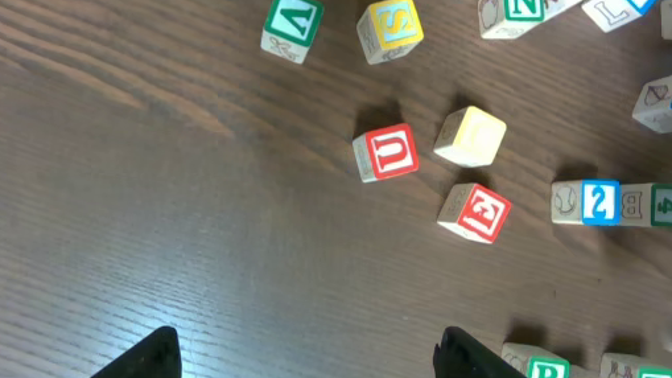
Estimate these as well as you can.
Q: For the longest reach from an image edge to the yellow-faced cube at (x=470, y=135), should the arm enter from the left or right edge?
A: left
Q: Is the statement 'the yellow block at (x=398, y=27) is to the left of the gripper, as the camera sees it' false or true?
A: false
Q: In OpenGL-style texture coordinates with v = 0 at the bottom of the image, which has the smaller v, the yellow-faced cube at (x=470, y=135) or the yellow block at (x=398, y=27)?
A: the yellow-faced cube
